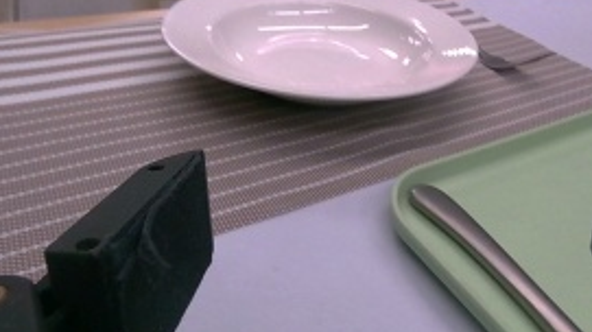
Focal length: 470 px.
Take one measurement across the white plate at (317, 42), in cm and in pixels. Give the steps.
Actual span ≈ 20.0 cm
Edges: (167, 41), (475, 41)
Apparent span = 475 - 167 = 308 px
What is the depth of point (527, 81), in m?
0.369
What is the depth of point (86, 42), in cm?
34.6
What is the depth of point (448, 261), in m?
0.203
